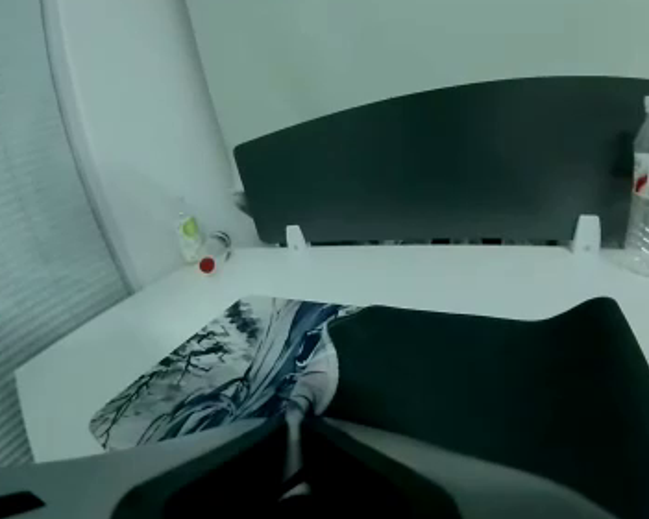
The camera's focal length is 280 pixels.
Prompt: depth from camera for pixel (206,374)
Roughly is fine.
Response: 29 cm.

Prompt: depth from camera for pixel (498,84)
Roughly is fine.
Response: 33 cm.

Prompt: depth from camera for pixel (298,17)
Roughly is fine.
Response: 55 cm.

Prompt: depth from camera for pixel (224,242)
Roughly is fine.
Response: 68 cm.

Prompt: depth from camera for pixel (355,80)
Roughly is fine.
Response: 57 cm.

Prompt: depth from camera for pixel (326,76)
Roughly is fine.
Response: 60 cm.

